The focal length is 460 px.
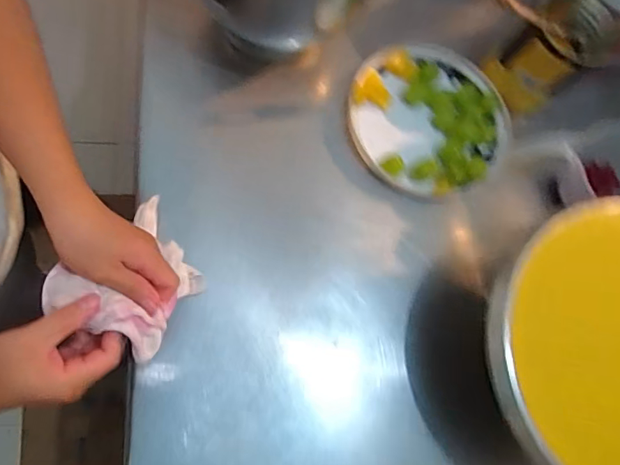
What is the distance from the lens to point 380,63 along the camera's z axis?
619 millimetres

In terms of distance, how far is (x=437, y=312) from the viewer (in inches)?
21.96

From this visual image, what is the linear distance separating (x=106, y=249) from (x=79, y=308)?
0.166 feet

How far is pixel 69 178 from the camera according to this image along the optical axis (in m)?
0.33

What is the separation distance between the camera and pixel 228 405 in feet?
1.57

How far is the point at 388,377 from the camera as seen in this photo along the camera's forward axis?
0.53m

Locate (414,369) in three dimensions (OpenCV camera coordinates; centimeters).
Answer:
(11.5, 15.9, 54.1)

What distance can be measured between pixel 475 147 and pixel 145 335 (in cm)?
47.4

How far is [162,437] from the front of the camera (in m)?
0.46

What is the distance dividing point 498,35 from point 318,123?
0.34 m

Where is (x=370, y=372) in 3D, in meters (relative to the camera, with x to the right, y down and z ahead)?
(0.065, 0.160, 0.530)

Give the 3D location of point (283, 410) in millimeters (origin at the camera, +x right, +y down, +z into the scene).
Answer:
(-30, 191, 483)

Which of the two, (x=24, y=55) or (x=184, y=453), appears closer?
(x=24, y=55)

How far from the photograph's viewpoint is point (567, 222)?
46.7cm

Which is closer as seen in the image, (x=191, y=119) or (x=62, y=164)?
(x=62, y=164)

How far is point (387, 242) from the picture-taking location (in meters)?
0.58

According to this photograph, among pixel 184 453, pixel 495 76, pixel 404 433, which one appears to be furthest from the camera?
pixel 495 76

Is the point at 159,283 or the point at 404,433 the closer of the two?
the point at 159,283

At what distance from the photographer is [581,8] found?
1.948 ft

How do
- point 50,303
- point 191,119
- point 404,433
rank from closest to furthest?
1. point 50,303
2. point 404,433
3. point 191,119

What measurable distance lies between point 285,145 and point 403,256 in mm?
200

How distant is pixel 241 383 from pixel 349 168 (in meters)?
0.29

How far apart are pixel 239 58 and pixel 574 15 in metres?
0.40
